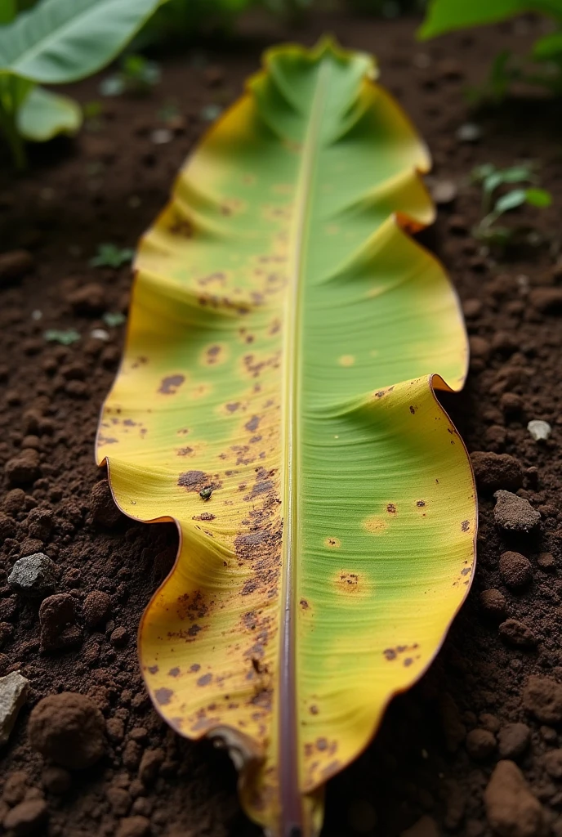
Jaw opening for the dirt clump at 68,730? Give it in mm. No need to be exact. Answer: My estimate is 44 mm.
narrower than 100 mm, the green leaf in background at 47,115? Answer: Yes
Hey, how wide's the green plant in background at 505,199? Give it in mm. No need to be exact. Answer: That'd be about 67 mm.
